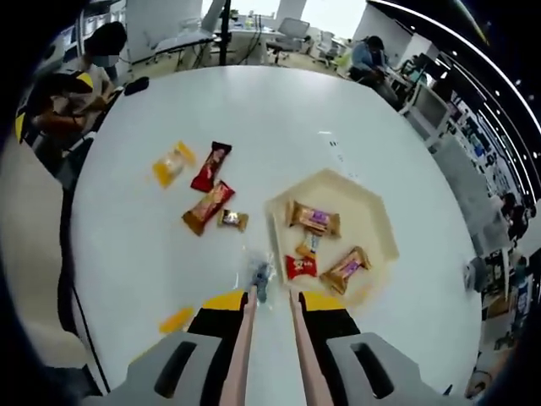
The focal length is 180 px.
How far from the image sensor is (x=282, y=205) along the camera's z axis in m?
0.261

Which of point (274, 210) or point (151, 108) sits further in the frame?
point (151, 108)

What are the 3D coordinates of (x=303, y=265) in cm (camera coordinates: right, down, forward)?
(3.7, 7.2, 21.9)

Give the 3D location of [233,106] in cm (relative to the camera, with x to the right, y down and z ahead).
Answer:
(-9.5, -24.1, 36.7)

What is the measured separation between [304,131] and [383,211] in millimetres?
235

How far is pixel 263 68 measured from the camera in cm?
53.0

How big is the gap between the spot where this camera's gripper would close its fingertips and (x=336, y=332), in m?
0.068

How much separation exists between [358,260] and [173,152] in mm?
326

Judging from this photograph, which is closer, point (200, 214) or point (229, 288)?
point (229, 288)

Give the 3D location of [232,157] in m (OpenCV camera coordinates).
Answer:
(-0.072, -0.088, 0.296)

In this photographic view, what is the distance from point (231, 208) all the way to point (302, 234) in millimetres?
108

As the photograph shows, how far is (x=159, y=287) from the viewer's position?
183 mm

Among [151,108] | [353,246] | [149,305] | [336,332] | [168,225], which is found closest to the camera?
[336,332]

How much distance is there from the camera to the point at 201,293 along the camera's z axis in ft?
0.634

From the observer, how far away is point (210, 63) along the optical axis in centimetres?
206.4

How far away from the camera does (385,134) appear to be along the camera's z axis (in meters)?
0.468

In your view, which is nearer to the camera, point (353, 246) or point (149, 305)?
point (149, 305)

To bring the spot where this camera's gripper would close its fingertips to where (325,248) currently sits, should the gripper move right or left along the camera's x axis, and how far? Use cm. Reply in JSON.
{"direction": "right", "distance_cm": 6.3}

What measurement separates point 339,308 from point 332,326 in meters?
0.017

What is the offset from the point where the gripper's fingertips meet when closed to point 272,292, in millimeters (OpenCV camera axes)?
(-13, 51, 82)

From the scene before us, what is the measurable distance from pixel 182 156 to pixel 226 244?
160 millimetres

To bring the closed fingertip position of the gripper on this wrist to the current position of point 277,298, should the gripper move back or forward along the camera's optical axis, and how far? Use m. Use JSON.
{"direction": "forward", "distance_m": 0.081}

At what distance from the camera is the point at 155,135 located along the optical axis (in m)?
0.290

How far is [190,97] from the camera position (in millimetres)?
367

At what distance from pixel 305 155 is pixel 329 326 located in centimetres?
31.1

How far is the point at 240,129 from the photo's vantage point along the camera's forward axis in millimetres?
333

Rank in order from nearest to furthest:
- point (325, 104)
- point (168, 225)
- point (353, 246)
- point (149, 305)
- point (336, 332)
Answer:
point (336, 332) < point (149, 305) < point (168, 225) < point (353, 246) < point (325, 104)
